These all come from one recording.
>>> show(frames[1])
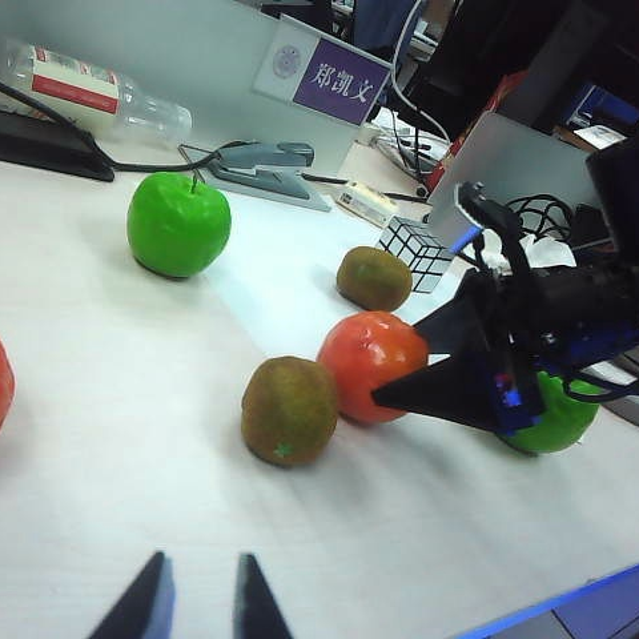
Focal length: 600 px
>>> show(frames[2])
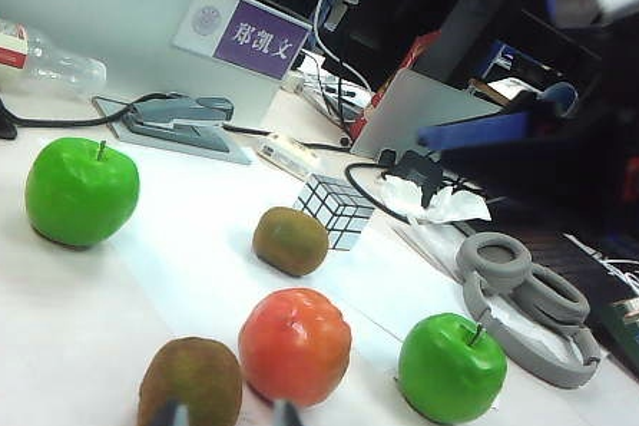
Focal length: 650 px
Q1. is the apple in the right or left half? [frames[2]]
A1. right

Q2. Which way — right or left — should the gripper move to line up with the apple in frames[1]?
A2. left

